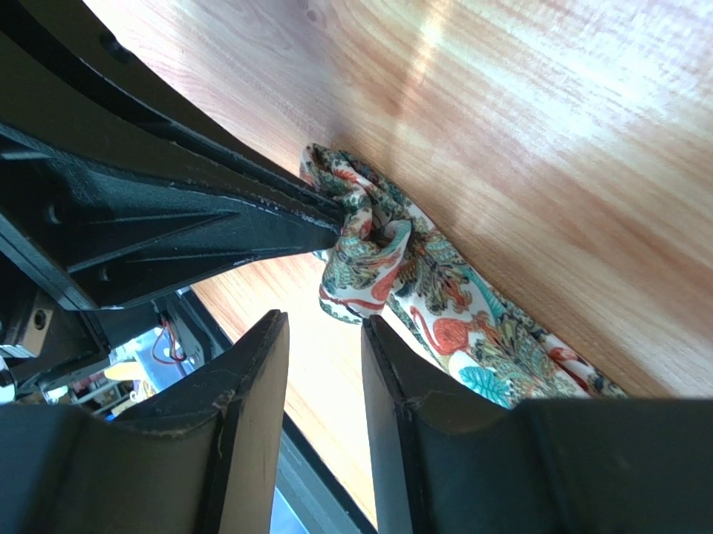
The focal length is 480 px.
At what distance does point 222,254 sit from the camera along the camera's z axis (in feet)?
0.49

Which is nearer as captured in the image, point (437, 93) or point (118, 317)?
point (437, 93)

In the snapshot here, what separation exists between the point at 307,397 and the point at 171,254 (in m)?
0.17

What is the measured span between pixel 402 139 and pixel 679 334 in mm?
82

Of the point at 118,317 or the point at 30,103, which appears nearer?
the point at 30,103

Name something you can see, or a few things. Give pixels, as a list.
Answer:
- tie (434,289)

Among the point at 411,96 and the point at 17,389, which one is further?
the point at 17,389

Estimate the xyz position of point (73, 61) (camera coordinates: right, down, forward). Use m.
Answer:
(-0.063, -0.046, 0.102)

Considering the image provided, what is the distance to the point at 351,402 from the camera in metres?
0.24

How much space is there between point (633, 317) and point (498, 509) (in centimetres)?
8.8

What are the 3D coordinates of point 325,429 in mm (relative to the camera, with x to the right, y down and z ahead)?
(-19, 99, 292)

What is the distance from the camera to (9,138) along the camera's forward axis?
8.7cm

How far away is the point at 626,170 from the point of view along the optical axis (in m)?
0.10

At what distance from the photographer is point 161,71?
24.5cm

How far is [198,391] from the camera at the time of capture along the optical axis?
0.272ft

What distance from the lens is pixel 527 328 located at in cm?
13.0

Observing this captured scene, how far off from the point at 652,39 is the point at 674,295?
5.0 cm

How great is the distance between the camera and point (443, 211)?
139 mm
